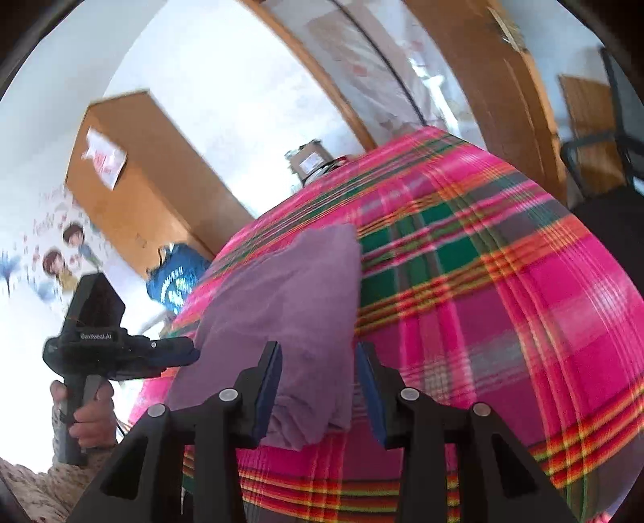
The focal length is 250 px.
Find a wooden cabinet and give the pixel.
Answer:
[153,181]

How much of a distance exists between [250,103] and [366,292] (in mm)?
1588

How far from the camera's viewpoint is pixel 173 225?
4.018 ft

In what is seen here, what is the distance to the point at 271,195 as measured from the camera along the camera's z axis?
164.9 centimetres

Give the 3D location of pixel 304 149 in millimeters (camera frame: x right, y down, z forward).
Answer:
(-94, -796, 1322)

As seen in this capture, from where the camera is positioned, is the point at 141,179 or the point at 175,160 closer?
the point at 141,179

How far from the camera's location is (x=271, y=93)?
1.164m

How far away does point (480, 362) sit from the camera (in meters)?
0.117

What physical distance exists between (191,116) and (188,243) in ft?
3.108

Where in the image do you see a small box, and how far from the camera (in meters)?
(310, 161), 1.320 meters

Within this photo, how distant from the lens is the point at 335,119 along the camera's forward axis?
1235 millimetres

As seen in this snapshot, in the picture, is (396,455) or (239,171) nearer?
(396,455)

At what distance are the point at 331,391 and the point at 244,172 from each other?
5.656 feet

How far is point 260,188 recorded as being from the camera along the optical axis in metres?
1.624

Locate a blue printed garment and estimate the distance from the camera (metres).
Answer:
(177, 278), 0.941 metres

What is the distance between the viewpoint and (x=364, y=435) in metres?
0.129

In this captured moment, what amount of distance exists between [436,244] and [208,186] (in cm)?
165.4

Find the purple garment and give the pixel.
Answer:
(290,290)

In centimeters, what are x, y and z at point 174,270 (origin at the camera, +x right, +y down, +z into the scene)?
(-62.6, -4.8, 93.6)

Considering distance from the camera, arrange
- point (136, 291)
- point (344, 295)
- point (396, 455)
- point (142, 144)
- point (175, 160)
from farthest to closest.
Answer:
1. point (136, 291)
2. point (175, 160)
3. point (142, 144)
4. point (344, 295)
5. point (396, 455)

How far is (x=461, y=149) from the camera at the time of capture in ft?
1.019
